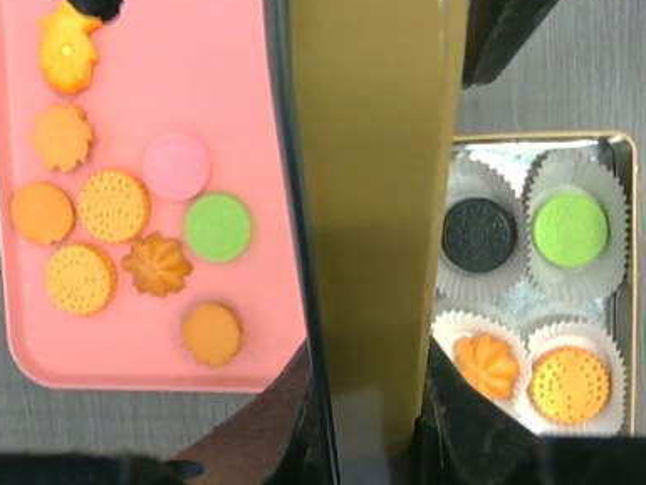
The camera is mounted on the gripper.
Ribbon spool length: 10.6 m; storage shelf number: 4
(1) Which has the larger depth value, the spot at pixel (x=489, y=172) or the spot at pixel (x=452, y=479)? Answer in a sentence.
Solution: It's the spot at pixel (x=489, y=172).
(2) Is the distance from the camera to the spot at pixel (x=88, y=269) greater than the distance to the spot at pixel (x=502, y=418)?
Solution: yep
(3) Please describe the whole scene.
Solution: A pink tray holding round and flower-shaped cookie-like pieces lies on the left of a grey surface. On the right, a metal tin with a gold-coloured rim contains similar pieces in fluted paper cups. A tall gold-coloured panel and dark gripper parts cover much of the middle and lower edge of the view.
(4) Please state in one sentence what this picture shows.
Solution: The picture shows a gripper above a grey surface, with cookie-like pieces on a pink tray to the left and more in white paper cups inside a metal tin to the right.
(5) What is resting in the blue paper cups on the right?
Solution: The paper cups are white; they hold cookie-like pieces.
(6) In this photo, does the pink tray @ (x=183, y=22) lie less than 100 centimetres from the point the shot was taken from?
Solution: yep
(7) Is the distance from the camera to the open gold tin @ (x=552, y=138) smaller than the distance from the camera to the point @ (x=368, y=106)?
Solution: nope
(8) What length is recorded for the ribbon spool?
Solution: 10.6 m
